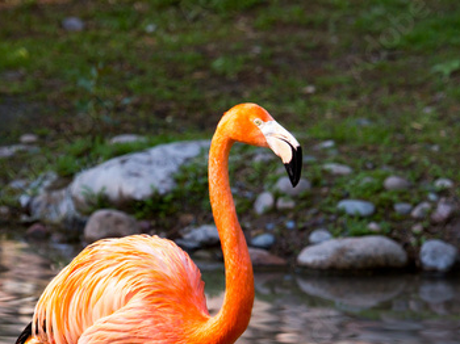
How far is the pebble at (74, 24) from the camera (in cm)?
2939.1
